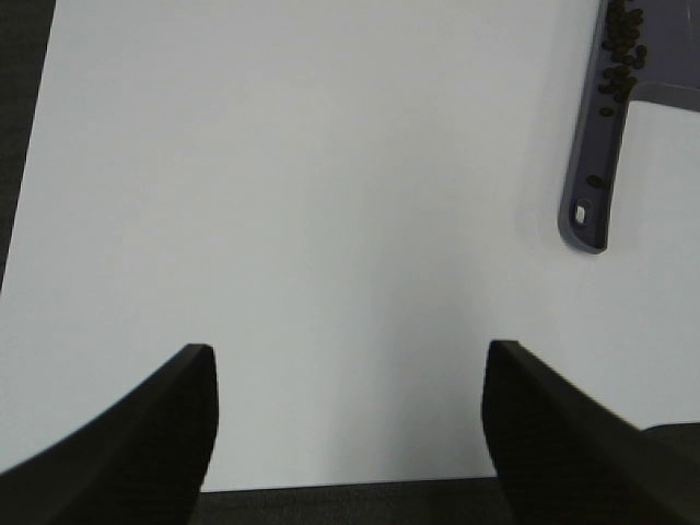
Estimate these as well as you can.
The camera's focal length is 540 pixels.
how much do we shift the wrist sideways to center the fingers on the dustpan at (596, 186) right: 179 mm
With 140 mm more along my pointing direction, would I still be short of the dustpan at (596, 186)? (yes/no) yes
